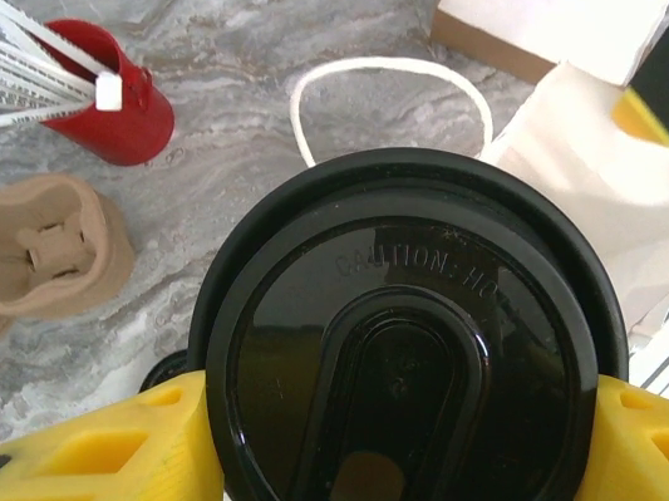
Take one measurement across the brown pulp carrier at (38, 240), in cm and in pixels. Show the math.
Physical size: about 11.6 cm
Opposite edges: (18, 182), (64, 316)
Size in the image = sqrt((64 - 18)^2 + (316 - 182)^2) = 142 px
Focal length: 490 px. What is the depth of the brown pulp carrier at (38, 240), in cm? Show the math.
Distance = focal length * physical size / size in the image = 490 * 11.6 / 142 = 40.0 cm
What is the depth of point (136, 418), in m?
0.073
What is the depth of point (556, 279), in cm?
8.2
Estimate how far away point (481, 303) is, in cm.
8.4
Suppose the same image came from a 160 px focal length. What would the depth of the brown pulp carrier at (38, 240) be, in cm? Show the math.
Distance = focal length * physical size / size in the image = 160 * 11.6 / 142 = 13.1 cm
